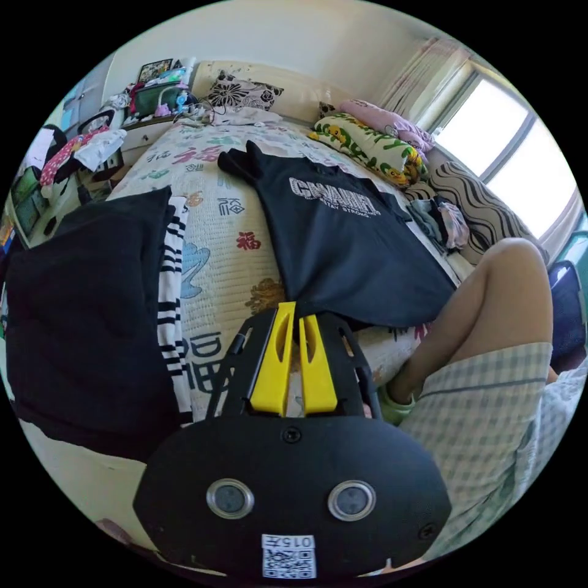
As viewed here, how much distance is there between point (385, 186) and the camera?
1225 millimetres

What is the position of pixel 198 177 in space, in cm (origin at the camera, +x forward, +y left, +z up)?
(48.1, 37.0, 45.5)

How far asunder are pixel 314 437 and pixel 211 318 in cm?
31.6

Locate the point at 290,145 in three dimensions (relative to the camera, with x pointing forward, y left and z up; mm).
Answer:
(940, 48, 1112)

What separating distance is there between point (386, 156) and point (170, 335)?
1964mm

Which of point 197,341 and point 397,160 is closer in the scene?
point 197,341

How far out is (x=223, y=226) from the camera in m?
0.418

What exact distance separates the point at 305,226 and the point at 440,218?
1217mm

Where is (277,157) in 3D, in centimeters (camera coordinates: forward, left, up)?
(67.3, 9.9, 70.0)

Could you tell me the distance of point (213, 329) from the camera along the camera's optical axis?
30.2cm

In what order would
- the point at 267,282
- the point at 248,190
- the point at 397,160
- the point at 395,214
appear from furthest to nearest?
the point at 397,160 > the point at 395,214 > the point at 248,190 > the point at 267,282

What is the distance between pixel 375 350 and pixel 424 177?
82.16 inches

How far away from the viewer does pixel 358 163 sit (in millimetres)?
1312

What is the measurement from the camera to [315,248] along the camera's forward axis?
44.6 cm

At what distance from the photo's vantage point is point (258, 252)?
0.416 meters

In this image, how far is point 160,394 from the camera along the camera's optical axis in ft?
0.587

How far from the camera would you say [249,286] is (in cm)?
36.8

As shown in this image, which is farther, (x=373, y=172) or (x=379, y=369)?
(x=373, y=172)

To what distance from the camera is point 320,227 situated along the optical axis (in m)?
0.490

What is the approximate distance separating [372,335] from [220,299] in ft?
1.225

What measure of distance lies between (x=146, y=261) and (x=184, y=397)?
23.5 cm

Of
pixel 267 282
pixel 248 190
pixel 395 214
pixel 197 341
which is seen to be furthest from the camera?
pixel 395 214
